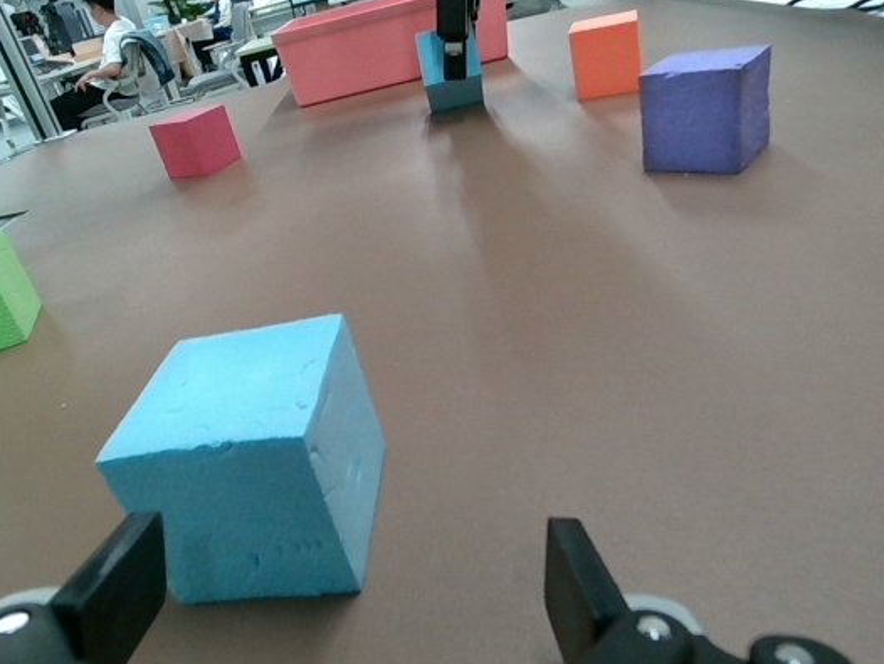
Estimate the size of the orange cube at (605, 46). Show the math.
Physical size ≈ 6.9 cm
Opposite edges: (601, 18), (612, 94)
Size in pixels = √((612 − 601)² + (94 − 18)²) = 77 px
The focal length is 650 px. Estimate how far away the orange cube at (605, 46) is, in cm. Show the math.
Depth = focal length × physical size / size in pixels = 650 × 6.9 / 77 = 58.2 cm
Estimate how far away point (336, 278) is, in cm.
38.7
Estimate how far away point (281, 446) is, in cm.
16.4
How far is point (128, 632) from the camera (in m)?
0.130
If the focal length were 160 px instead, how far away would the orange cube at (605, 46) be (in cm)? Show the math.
Depth = focal length × physical size / size in pixels = 160 × 6.9 / 77 = 14.3 cm
